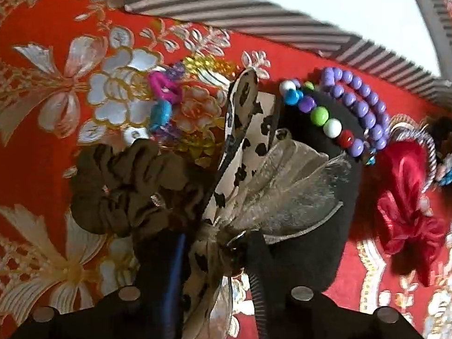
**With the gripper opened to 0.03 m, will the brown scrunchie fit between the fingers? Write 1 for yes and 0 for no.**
0

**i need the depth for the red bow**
0.157 m

